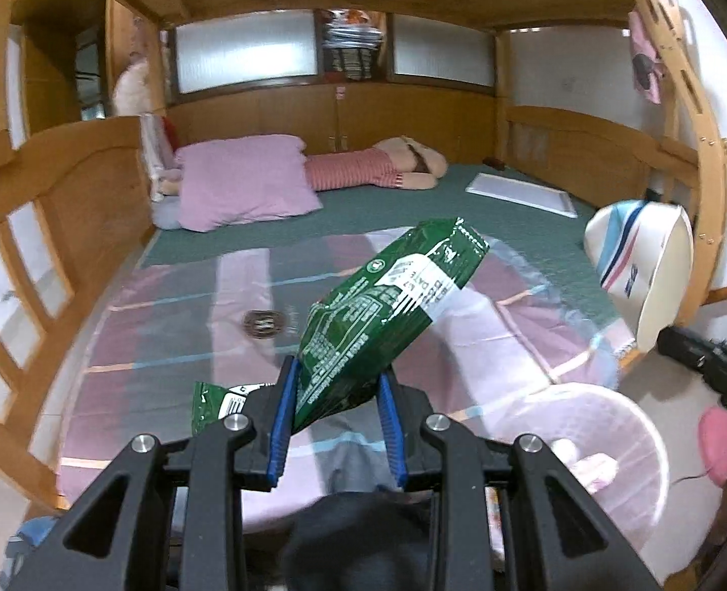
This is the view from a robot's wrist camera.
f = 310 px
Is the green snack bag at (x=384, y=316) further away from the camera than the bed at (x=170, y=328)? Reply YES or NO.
NO

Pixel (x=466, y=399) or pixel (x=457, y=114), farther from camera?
pixel (x=457, y=114)

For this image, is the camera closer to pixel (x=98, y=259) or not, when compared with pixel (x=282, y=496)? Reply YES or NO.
NO

